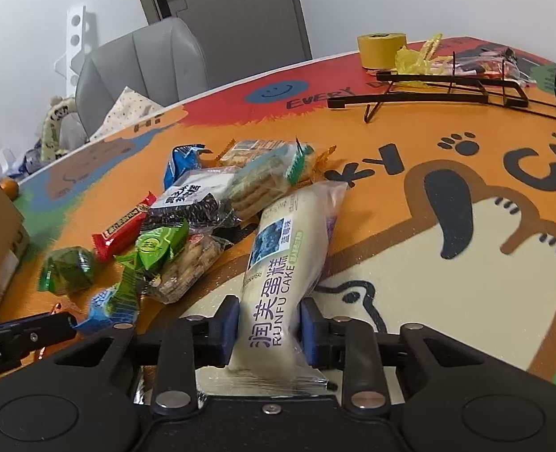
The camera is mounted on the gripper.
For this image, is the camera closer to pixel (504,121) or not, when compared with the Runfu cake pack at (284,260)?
No.
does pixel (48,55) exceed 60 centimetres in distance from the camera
Yes.
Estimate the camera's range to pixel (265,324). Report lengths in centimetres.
About 11.8 centimetres.
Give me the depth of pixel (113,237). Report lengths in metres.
About 0.245 metres.
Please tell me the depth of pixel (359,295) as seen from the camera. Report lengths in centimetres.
About 17.9 centimetres.
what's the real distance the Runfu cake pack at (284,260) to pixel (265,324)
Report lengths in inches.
About 1.2 inches.
